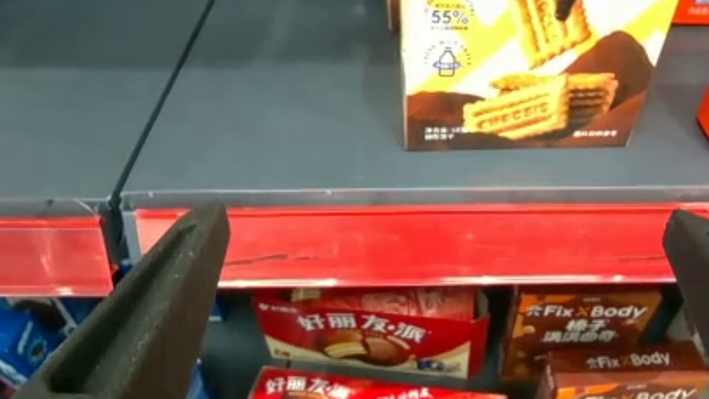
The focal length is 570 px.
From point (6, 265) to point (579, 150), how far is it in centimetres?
29.9

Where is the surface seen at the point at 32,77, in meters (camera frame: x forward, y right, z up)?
(0.387, -0.202, 0.076)

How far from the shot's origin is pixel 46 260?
0.970 ft

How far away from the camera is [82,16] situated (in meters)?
0.448

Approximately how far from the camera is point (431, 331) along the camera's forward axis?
1.769 ft

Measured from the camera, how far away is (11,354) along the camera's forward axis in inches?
18.74

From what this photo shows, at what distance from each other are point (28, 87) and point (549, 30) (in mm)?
312

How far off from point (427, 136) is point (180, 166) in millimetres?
130

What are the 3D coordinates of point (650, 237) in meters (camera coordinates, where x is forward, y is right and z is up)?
(0.281, 0.154, -0.020)

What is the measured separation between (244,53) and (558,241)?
9.35 inches

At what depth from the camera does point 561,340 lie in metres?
0.538

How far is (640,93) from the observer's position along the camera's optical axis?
0.906 ft

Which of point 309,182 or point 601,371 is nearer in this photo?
point 309,182

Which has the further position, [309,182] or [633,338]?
[633,338]

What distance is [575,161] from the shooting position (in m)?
0.291

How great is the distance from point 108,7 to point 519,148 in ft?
1.095

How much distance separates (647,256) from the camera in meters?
0.287

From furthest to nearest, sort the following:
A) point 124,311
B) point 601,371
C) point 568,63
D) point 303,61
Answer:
point 601,371
point 303,61
point 568,63
point 124,311

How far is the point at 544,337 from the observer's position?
1.764 feet

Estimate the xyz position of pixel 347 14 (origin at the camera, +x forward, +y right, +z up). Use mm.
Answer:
(426, -4, 133)

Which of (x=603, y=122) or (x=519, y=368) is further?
(x=519, y=368)

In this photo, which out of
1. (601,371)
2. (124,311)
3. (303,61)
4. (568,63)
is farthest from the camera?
(601,371)

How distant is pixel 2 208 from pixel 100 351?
0.254 m
